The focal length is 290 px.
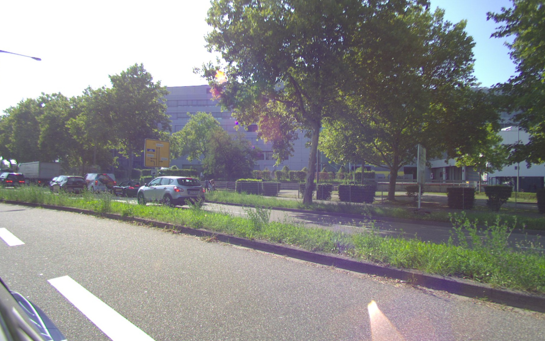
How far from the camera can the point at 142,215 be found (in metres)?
9.32

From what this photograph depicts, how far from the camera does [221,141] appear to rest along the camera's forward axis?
42.1 m

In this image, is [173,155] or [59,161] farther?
[59,161]

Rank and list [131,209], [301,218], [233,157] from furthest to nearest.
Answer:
[233,157] → [301,218] → [131,209]

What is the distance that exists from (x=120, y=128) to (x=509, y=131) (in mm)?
64471

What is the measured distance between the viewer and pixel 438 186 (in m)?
47.8

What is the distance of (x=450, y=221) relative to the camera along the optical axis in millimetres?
10783

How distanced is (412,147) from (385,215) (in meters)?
10.1

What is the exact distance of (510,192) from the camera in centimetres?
1706

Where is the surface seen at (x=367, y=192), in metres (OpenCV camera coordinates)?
(7.25, 1.64, 22.38)

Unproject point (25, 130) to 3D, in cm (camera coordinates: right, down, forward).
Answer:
(-4131, -643, 4836)

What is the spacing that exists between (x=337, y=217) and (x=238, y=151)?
30.2 m

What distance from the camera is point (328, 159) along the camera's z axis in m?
25.2

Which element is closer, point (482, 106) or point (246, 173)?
point (482, 106)

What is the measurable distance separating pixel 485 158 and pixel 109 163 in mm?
51367

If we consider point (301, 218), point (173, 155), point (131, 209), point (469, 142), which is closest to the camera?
point (131, 209)

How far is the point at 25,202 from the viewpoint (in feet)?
46.8

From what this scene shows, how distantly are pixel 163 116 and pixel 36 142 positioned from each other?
2978 cm

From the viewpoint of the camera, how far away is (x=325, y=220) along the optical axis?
11475 mm

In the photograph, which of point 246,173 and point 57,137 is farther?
point 246,173

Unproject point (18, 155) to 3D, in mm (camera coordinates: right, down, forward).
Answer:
(-51789, -3013, 58923)

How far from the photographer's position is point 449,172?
70692 mm

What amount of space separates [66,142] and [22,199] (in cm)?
3044
